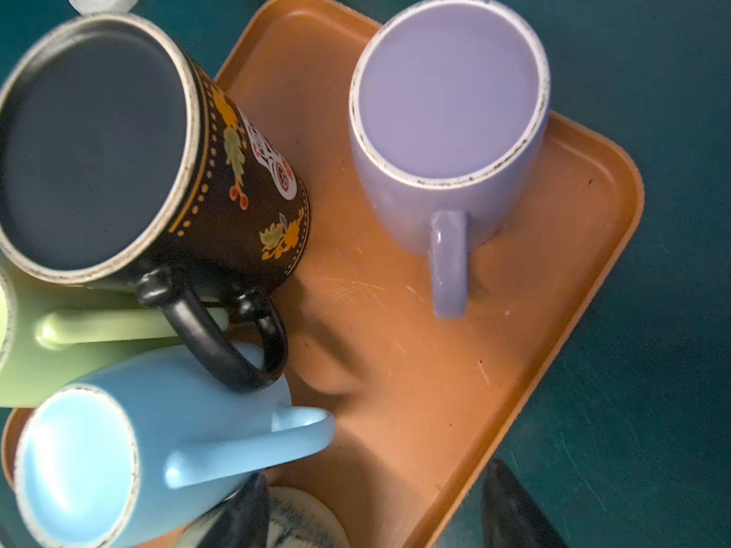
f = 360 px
**Question:** Within the frame, could more equal-width items be lined up side by side to the right of the black mug @ [141, 194] than to its left?
**Answer:** yes

**Question:** If tape were laid horizontally from the left edge of the picture, which would it reach using less tape, the black mug @ [141, 194] or the purple mug @ [448, 101]?
**Answer:** the black mug

